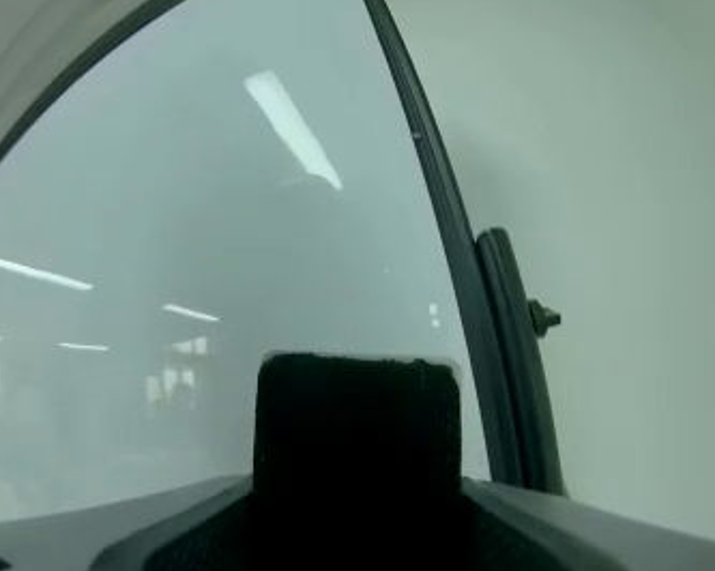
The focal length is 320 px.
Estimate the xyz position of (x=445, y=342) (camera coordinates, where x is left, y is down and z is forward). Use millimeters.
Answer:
(-55, 35, 194)

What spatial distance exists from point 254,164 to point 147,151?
0.559ft

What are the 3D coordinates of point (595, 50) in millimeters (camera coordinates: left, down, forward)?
(-567, -579, 587)

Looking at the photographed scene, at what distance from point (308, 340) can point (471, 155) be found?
0.54 m

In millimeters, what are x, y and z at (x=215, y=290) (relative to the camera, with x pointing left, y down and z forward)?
(115, 3, 251)

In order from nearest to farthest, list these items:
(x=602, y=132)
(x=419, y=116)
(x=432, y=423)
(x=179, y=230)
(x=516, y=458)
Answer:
(x=432, y=423)
(x=516, y=458)
(x=419, y=116)
(x=179, y=230)
(x=602, y=132)

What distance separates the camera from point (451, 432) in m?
0.08

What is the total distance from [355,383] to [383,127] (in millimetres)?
223

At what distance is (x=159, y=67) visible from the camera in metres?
0.38

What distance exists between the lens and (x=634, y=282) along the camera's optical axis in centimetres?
46.3

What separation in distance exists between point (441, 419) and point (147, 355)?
10.87 inches

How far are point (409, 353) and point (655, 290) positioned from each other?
55.2cm

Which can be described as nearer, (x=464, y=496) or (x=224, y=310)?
(x=464, y=496)

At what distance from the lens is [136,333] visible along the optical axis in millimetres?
266

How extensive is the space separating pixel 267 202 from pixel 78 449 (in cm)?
33.0

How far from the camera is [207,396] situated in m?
0.23

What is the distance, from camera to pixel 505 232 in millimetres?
191

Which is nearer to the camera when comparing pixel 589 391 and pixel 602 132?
pixel 589 391

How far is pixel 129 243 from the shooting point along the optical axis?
0.30 metres

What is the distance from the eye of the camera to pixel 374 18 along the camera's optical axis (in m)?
0.28

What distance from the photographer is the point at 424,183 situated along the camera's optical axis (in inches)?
8.83

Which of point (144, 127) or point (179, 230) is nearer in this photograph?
point (179, 230)

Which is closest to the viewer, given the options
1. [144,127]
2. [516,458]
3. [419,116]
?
[516,458]
